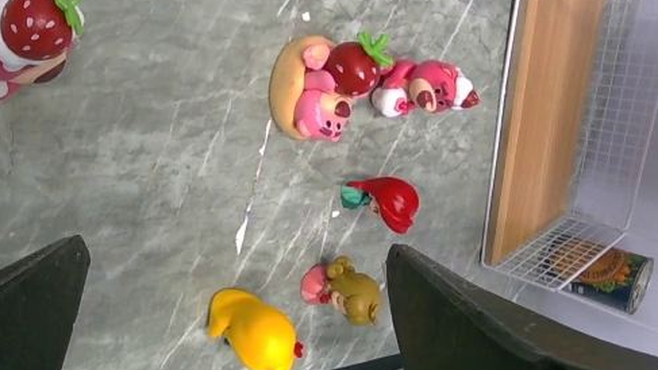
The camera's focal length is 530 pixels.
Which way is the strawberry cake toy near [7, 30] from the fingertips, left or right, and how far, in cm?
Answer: left 6.9 centimeters
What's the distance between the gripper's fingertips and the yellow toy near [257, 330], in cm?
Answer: approx. 16.6 centimeters
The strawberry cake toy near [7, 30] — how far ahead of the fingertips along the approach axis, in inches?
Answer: approx. 2.1 inches
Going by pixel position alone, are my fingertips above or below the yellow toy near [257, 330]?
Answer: above
